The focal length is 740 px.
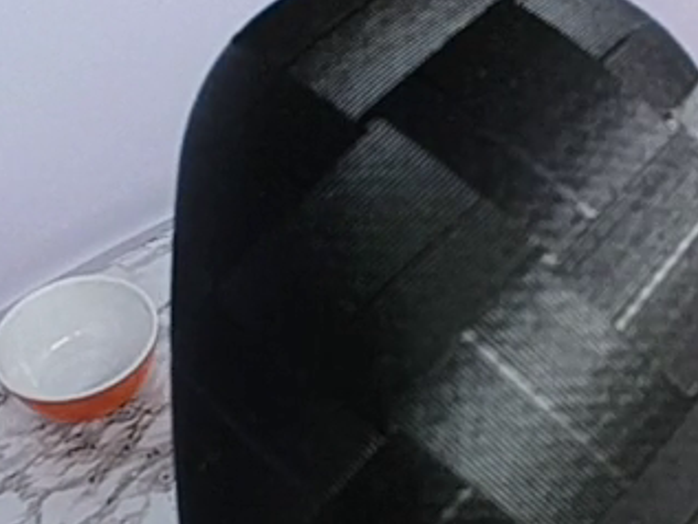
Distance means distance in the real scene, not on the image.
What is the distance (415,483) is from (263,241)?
25 mm

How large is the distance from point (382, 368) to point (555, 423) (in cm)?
1.6

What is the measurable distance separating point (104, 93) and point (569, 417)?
59.1 centimetres

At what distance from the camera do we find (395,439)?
6.1 centimetres

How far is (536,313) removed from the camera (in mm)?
62

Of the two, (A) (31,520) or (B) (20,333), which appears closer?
(A) (31,520)

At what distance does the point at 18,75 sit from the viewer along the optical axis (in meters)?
0.52

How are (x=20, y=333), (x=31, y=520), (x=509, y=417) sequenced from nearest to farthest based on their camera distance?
(x=509, y=417) → (x=31, y=520) → (x=20, y=333)

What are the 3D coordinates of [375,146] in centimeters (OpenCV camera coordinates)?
(0.2, -1.0, 6.5)

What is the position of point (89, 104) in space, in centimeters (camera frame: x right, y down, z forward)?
(-21.4, -13.0, 58.0)

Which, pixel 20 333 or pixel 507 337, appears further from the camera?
pixel 20 333

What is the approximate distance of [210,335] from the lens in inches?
2.69

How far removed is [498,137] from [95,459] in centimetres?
45.6

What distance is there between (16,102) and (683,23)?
0.61 meters

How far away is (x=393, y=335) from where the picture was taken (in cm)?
6.2

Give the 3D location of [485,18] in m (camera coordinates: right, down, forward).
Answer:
(0.013, -0.024, 0.069)

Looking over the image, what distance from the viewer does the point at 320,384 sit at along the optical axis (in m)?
0.06

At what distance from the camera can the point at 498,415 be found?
0.199 ft

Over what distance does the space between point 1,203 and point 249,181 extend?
0.56 meters

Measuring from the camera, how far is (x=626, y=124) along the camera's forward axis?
6.6cm

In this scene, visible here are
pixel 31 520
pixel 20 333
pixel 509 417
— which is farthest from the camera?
pixel 20 333

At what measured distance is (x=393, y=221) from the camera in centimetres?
6.3
